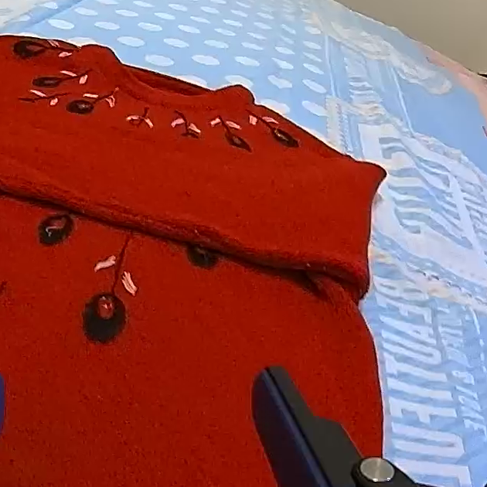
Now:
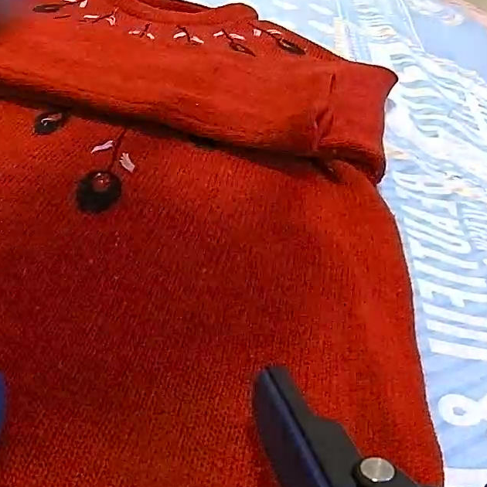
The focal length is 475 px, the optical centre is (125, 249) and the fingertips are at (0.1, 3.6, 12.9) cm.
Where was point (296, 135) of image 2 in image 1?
[288, 249]
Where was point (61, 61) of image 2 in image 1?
[64, 155]
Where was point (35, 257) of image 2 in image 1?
[47, 390]
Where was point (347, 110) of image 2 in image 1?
[337, 220]
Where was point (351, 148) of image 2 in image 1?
[339, 266]
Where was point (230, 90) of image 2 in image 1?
[227, 194]
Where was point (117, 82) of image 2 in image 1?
[119, 183]
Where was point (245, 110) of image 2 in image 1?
[240, 219]
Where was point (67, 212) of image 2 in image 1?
[75, 340]
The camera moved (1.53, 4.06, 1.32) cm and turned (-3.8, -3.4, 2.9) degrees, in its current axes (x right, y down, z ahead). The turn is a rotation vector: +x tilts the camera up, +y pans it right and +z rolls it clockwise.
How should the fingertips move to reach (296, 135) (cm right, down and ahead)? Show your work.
Same point in image 1: (288, 249)
Lens distortion: too large to triangulate
Estimated depth: about 22.9 cm
Right of the camera: about 8.8 cm
Down from the camera: about -5.9 cm
Offset = (right, down, depth) - fingertips = (8.8, -5.9, 22.9) - (0.1, 3.6, 12.9) = (8.7, -9.5, 10.0) cm
Would the fingertips close on that exact spot? no
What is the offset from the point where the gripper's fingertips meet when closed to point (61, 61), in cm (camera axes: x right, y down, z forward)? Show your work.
Same point in image 1: (64, 155)
Lens distortion: too large to triangulate
Estimated depth: about 26.8 cm
Right of the camera: about -3.8 cm
Down from the camera: about -11.3 cm
Offset = (right, down, depth) - fingertips = (-3.8, -11.3, 26.8) - (0.1, 3.6, 12.9) = (-3.9, -14.9, 13.9) cm
Would the fingertips close on that exact spot? no
